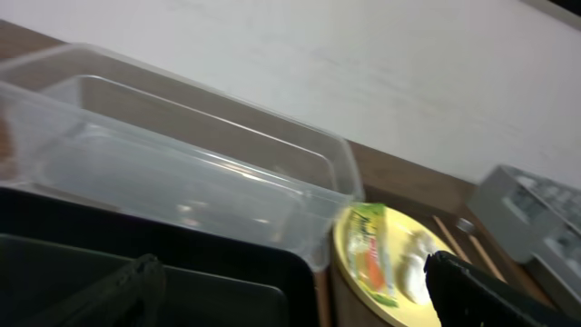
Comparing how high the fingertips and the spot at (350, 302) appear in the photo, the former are higher.
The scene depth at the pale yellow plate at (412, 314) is 305 mm.
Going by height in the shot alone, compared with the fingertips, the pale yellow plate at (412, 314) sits lower.
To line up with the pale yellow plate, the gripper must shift right.
